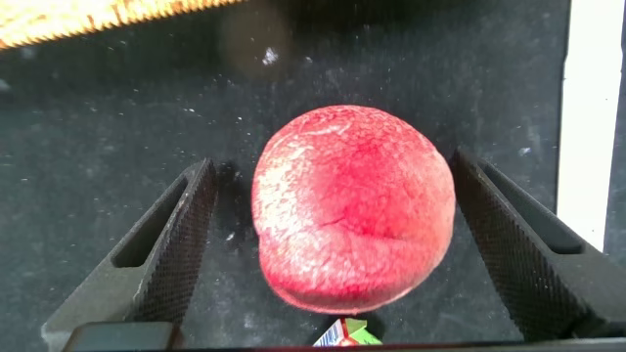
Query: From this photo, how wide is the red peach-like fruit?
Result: 5.7 cm
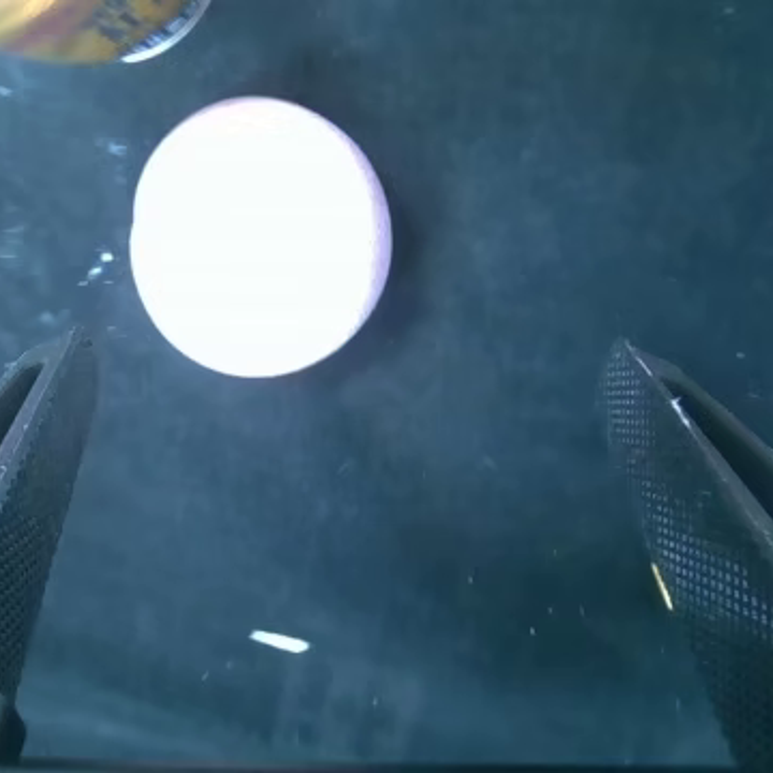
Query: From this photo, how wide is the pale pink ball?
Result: 6.4 cm
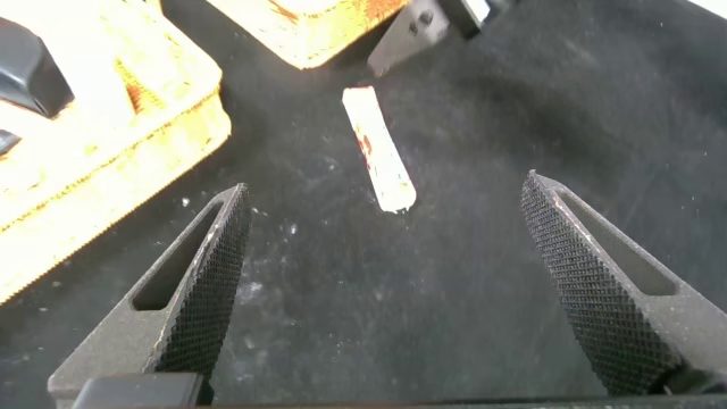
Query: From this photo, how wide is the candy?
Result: 2.9 cm
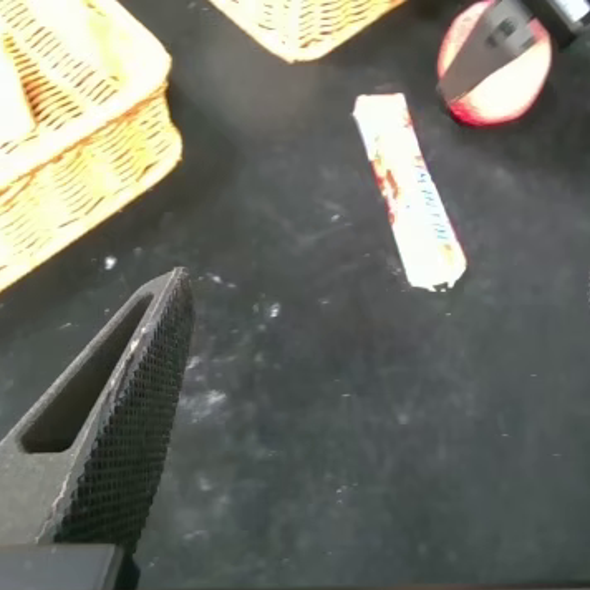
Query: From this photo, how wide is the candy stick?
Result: 3.1 cm
